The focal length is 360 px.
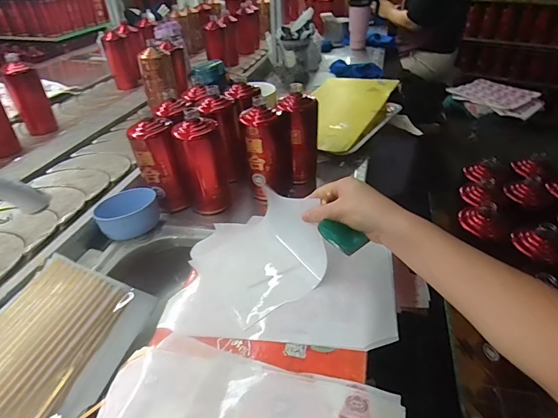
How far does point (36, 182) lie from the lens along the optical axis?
2.463 ft

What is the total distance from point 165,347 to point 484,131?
2.224 meters

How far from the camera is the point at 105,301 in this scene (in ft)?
1.893

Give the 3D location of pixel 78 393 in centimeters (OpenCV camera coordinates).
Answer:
(-26.0, 23.9, 47.1)

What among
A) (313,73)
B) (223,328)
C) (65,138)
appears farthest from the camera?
(313,73)

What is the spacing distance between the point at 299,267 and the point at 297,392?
17.6cm

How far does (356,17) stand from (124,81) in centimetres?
90.9

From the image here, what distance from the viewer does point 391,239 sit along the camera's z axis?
42.3 cm

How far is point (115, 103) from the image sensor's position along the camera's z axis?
1089 mm

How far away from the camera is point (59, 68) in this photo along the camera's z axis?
5.900 ft

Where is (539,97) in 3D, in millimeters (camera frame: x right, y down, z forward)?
(1198, -513, 1677)

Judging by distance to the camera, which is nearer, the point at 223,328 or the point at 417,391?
the point at 223,328

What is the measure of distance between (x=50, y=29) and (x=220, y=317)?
5.809 feet

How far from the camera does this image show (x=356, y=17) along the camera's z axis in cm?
143.1

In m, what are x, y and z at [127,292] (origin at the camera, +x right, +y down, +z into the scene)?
(-0.250, 0.138, 0.602)

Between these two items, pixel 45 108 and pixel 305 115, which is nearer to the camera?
pixel 305 115

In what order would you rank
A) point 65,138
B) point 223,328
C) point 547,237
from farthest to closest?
point 65,138 → point 547,237 → point 223,328

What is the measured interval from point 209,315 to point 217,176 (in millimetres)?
277

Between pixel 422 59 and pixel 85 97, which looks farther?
pixel 422 59

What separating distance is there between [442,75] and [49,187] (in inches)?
76.90

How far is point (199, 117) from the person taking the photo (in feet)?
2.038

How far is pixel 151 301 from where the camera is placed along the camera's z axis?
0.597 metres

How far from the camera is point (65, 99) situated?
3.598ft
